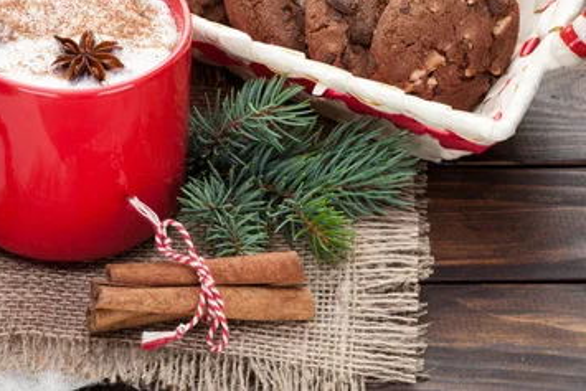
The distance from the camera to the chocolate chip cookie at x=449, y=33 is 30.0 inches.
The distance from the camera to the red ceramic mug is 27.6 inches.
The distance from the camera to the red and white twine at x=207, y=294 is 28.0 inches.
